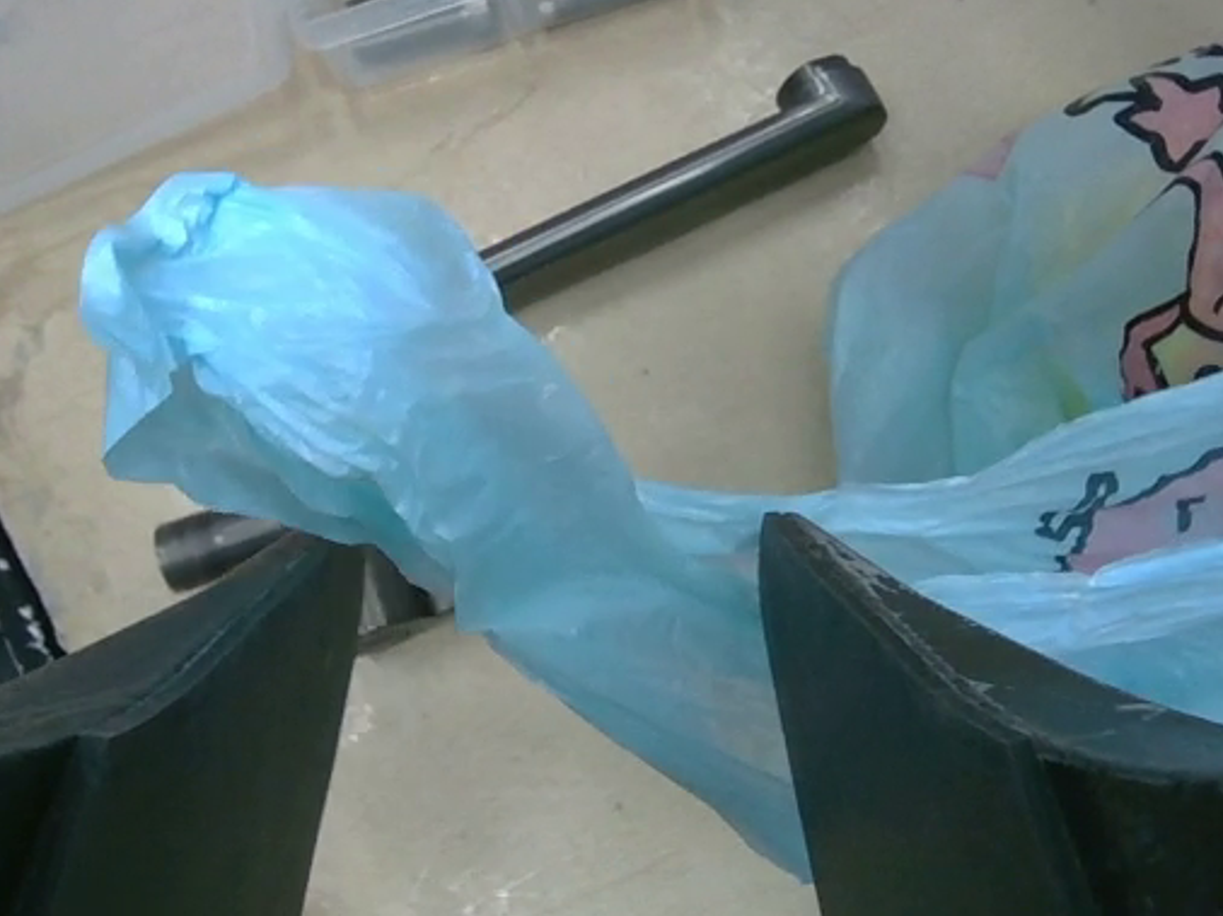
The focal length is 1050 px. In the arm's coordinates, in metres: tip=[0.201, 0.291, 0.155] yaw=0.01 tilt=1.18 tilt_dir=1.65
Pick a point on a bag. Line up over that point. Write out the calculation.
Bag: pixel (349, 395)
Where the gripper would land: (557, 545)
Offset right in the image ≈ -0.018 m
Offset up in the image ≈ 0.011 m
Image right, in the arm's axes = (cos(yaw), sin(yaw)) = (cos(0.01), sin(0.01)) = (1.000, 0.010)
Image up, in the arm's axes = (-sin(yaw), cos(yaw)) = (-0.010, 1.000)
Move = offset right × image right + offset up × image up = -0.018 × (1.000, 0.010) + 0.011 × (-0.010, 1.000) = (-0.018, 0.011) m
Target = tip + move = (0.201, 0.291) + (-0.018, 0.011) = (0.183, 0.302) m
Length of the move = √((-0.018)² + 0.011²) = 0.021 m
Lined up to begin with (within 0.02 m)? 0.021 ≥ 0.02, so no
